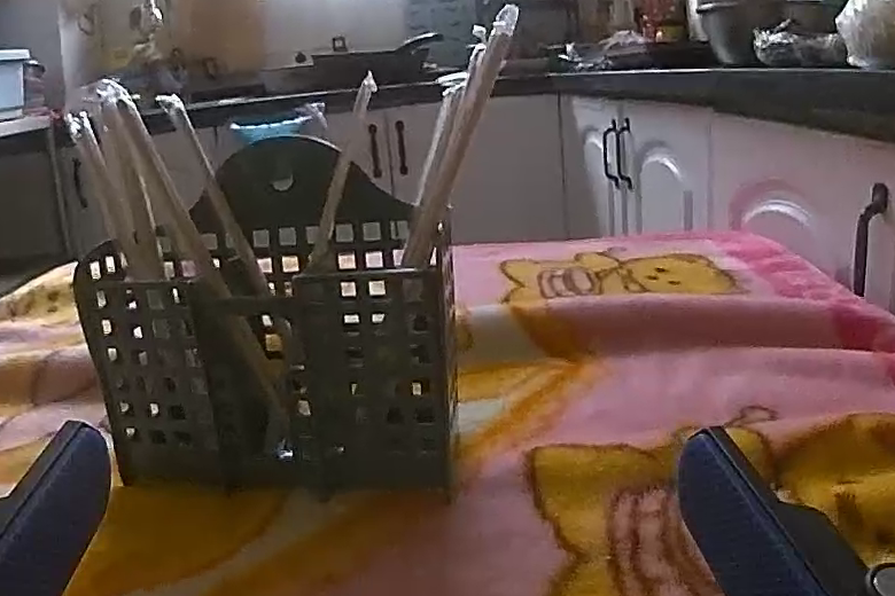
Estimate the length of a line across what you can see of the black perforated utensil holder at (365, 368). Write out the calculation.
True span ~ 17.4 cm
Opposite edges: (259, 144), (270, 486)
Span in pixels = sqrt((270 - 259)**2 + (486 - 144)**2) = 342 px
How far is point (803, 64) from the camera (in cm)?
67.3
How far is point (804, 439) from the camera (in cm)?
29.0
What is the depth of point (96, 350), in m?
0.321
